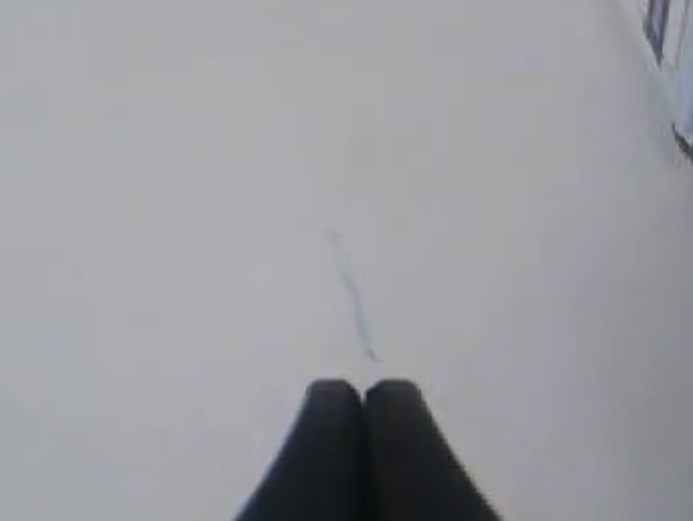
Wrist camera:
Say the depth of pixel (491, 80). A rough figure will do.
34cm

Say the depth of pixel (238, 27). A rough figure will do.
36cm

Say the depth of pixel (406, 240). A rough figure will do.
32cm

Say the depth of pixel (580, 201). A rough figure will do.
31cm

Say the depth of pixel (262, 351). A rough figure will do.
31cm

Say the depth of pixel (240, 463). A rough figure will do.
29cm

